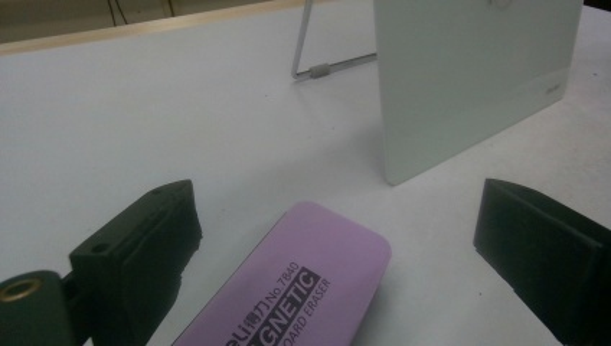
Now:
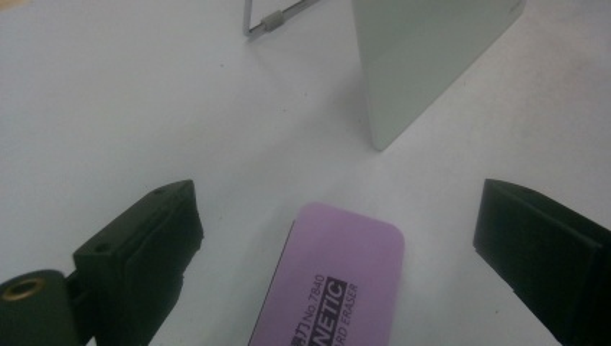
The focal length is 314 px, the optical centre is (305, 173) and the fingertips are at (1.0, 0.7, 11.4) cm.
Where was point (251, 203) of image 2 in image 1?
[255, 207]
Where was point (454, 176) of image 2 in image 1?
[466, 222]
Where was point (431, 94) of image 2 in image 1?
[454, 146]
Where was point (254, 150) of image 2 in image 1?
[271, 164]
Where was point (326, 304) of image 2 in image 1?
[293, 290]
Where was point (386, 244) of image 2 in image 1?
[369, 247]
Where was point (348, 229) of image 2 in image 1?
[335, 230]
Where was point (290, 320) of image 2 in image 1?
[252, 296]
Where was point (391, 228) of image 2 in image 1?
[378, 237]
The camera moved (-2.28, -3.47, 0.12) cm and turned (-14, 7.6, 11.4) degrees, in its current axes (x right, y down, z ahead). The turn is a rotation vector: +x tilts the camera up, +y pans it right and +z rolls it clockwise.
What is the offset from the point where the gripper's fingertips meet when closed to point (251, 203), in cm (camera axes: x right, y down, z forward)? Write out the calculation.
Match in image 1: (255, 207)
Lens distortion: small
Corrected for the turn = (255, 207) rotated by (14, -7.6, -11.4) degrees = (212, 144)
Shift in y = 144 - 203 = -59 px
Pixels from centre = 144 - 173 = -29 px
Depth = (focal length · move down - pixels from centre · move ahead) / shift = (314 · (-3.47) - (-29) · 0.12) / (-59) = (-1089.58 - (-3.48)) / (-59) = -1086.1 / (-59) = 18.4 cm
Right of the camera = (x - centre x) · depth / focal length = (251 - 305) · 18.4 / 314 = -3.2 cm
Down from the camera = (y - centre y) · depth / focal length = (203 - 173) · 18.4 / 314 = 1.8 cm
Offset = (right, down, depth) - fingertips = (-3.2, 1.8, 18.4) - (1.0, 0.7, 11.4) = (-4.2, 1.1, 7.0) cm
Would closing now pinch that exact spot? no
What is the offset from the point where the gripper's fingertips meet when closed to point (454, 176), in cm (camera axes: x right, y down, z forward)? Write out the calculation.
Match in image 1: (466, 222)
Lens distortion: small
Corrected for the turn = (466, 222) rotated by (14, -7.6, -11.4) degrees = (416, 118)
Shift in y = 118 - 176 = -58 px
Pixels from centre = 118 - 173 = -55 px
Depth = (focal length · move down - pixels from centre · move ahead) / shift = (314 · (-3.47) - (-55) · 0.12) / (-58) = (-1089.58 - (-6.6)) / (-58) = -1082.98 / (-58) = 18.7 cm
Right of the camera = (x - centre x) · depth / focal length = (454 - 305) · 18.7 / 314 = 8.9 cm
Down from the camera = (y - centre y) · depth / focal length = (176 - 173) · 18.7 / 314 = 0.2 cm
Offset = (right, down, depth) - fingertips = (8.9, 0.2, 18.7) - (1.0, 0.7, 11.4) = (7.9, -0.5, 7.3) cm
Would closing now pinch that exact spot? no
